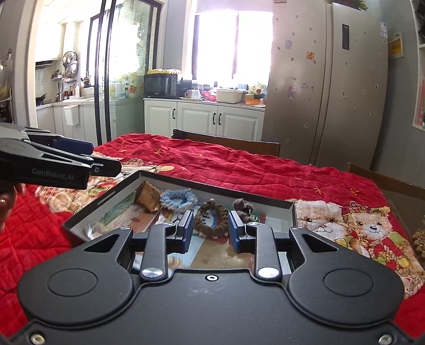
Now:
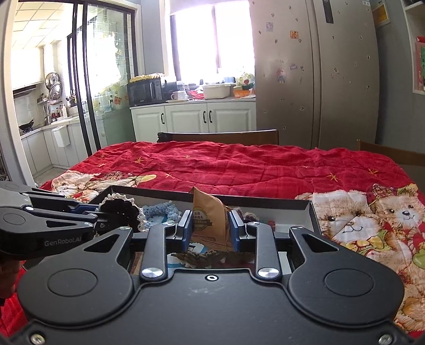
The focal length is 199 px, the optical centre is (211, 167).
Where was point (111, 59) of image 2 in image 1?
[132, 48]
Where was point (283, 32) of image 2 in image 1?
[300, 51]
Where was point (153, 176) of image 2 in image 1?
[171, 167]
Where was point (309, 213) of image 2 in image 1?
[292, 212]
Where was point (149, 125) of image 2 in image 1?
[160, 118]
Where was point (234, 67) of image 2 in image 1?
[249, 75]
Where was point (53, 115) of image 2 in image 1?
[66, 93]
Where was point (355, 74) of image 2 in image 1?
[361, 101]
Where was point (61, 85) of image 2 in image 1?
[78, 64]
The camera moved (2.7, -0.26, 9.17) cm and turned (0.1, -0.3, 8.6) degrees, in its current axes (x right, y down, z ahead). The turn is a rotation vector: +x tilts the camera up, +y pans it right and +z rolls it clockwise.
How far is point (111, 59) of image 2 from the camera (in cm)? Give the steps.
Match in image 1: (132, 48)
Lens distortion: too large to triangulate
Depth by eye: about 180.6 cm
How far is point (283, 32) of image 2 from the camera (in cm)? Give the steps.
Match in image 1: (300, 51)
Lens distortion: too large to triangulate
Depth by eye: about 99.3 cm
